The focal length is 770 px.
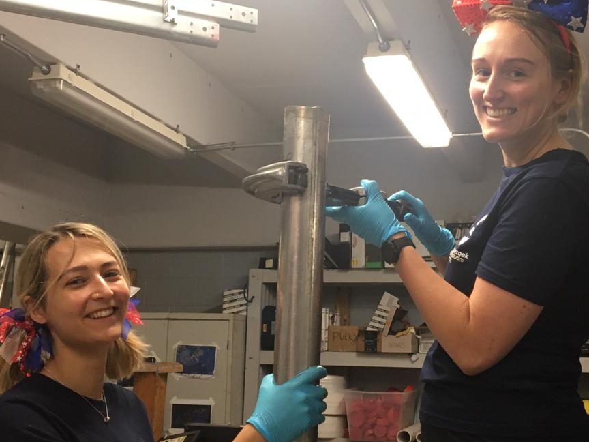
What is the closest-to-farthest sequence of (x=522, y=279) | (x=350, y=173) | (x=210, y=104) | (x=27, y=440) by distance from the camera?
(x=522, y=279) < (x=27, y=440) < (x=210, y=104) < (x=350, y=173)

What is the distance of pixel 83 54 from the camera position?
3563 mm

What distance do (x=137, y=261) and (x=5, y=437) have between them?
5.04 metres

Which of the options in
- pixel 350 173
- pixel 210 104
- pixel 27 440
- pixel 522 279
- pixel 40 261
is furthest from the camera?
pixel 350 173

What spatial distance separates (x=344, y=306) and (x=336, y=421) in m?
0.85

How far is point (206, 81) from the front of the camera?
15.5ft

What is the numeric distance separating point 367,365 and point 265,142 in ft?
5.14

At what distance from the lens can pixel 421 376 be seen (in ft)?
4.03

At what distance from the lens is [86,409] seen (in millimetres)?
1507

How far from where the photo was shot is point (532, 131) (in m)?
1.27

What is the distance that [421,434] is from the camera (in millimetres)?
1238

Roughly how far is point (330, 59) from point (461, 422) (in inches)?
135

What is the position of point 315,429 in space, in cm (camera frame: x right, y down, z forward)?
(3, 28, 105)

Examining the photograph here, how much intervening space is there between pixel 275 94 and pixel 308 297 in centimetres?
411

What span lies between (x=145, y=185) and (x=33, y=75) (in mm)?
2804

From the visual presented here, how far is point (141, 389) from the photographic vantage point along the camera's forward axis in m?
4.85

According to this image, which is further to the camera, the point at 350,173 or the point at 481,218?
the point at 350,173

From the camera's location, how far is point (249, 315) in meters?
5.54

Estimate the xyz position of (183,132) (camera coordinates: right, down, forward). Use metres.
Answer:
(-0.63, -0.50, 4.44)

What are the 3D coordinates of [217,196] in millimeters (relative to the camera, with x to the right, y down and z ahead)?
(-593, -186, 5998)

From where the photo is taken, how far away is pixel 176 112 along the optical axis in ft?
14.3

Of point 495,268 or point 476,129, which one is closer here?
point 495,268

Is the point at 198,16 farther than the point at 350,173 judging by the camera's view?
No
